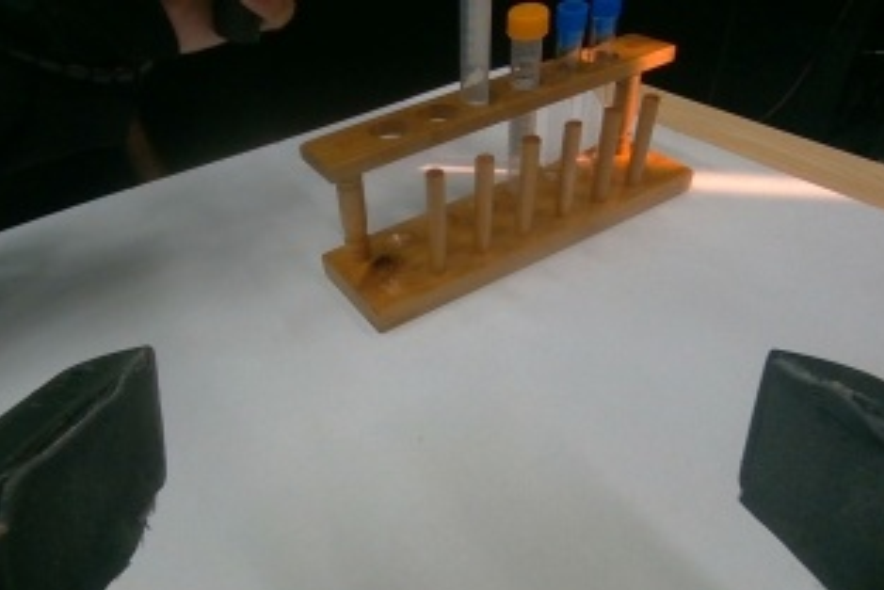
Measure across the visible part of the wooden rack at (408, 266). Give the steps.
Real size: about 19.2 cm
Opposite edges: (344, 235), (650, 133)
Apparent size = sqrt((650 - 344)^2 + (235 - 133)^2) = 323 px
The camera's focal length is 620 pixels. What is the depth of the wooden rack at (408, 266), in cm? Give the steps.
Depth = focal length * real size / apparent size = 620 * 19.2 / 323 = 36.9 cm
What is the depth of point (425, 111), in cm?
33.0
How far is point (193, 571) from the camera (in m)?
0.236
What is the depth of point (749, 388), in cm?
27.7
